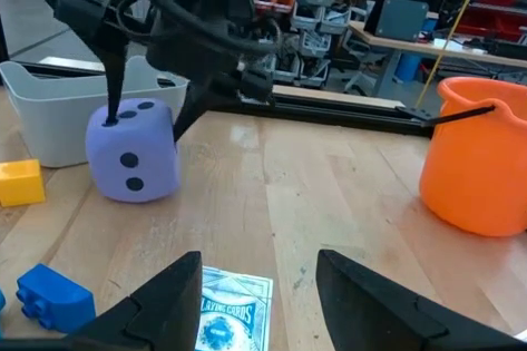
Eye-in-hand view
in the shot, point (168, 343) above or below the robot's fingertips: Below
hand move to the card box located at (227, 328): Left 8mm, down 105mm, forward 97mm
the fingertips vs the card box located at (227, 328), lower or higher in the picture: Higher
